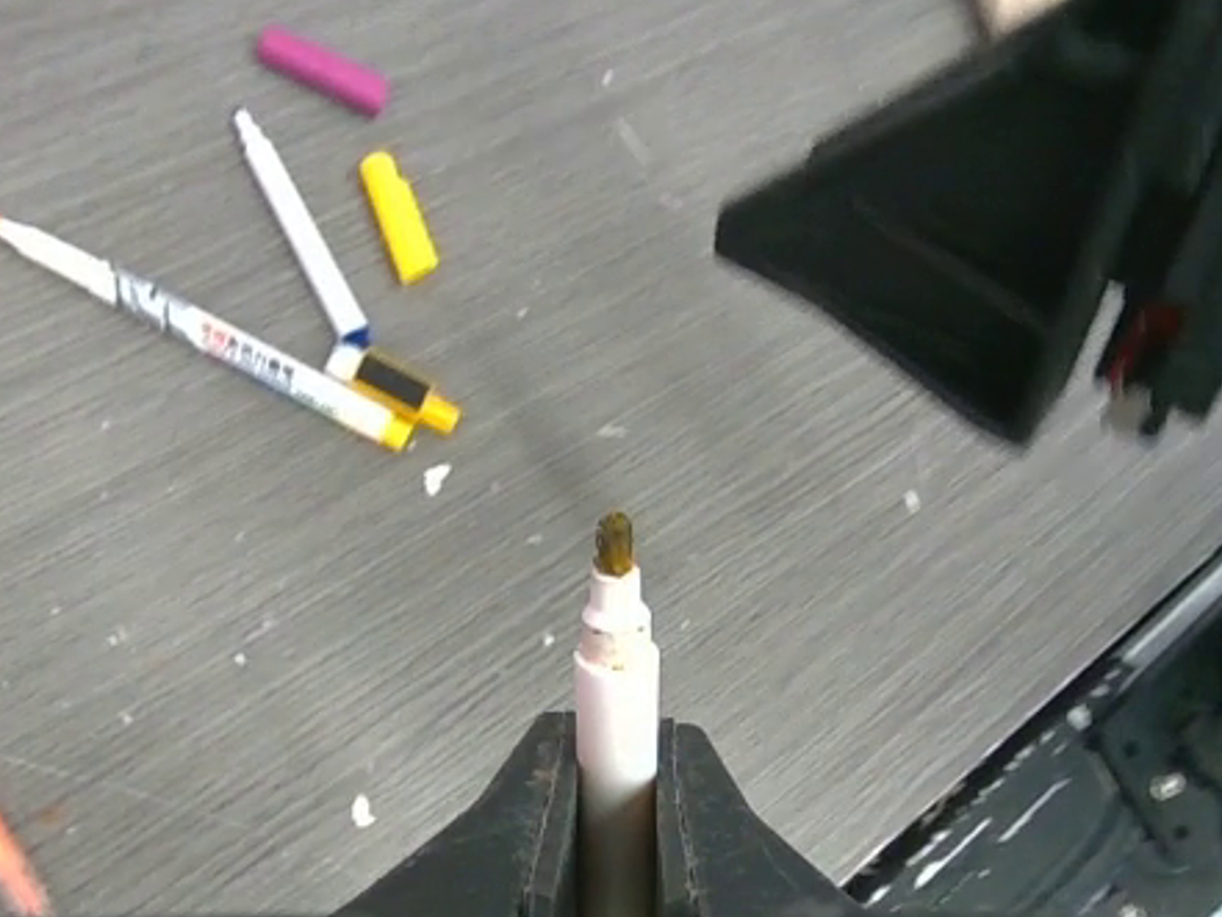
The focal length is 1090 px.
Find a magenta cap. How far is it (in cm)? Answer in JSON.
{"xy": [295, 56], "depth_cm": 34.5}
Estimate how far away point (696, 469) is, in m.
0.385
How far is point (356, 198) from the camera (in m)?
0.354
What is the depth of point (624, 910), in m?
0.133
